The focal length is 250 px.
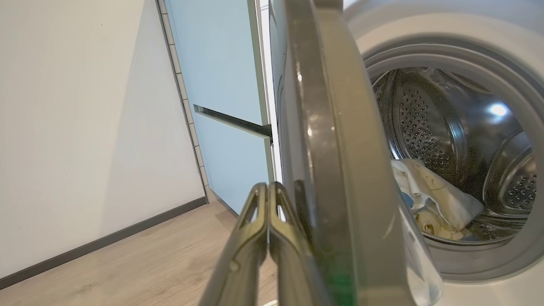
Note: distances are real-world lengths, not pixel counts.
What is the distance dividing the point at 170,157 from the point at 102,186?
287mm

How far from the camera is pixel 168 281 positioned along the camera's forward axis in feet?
2.69

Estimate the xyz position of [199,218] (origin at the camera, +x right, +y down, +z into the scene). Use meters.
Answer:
(-0.337, 0.305, 1.139)

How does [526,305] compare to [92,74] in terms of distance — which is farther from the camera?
[92,74]

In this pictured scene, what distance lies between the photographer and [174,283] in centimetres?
80.9

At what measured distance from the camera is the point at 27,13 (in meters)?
0.73

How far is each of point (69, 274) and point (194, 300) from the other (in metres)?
0.54

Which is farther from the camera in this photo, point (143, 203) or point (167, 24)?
point (143, 203)

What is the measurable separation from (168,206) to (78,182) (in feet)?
1.23

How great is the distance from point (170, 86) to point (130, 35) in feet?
0.71

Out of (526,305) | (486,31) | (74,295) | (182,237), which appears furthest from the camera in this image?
(182,237)

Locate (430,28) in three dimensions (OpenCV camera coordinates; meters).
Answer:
(0.176, -0.139, 0.274)

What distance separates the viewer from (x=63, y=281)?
0.85 metres

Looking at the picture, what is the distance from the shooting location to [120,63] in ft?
2.94

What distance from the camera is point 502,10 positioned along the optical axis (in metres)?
0.22

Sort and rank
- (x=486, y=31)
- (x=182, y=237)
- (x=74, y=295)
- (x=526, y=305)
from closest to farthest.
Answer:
(x=486, y=31) < (x=526, y=305) < (x=74, y=295) < (x=182, y=237)

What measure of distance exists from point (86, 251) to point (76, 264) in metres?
0.07

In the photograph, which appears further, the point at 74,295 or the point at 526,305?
the point at 74,295

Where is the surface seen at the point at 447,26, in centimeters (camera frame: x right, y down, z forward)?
(18.5, -13.5, 26.0)

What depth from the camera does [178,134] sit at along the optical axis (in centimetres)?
107.7

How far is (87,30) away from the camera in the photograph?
2.697 ft

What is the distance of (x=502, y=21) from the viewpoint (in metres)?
0.22

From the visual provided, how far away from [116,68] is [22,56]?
10.83 inches
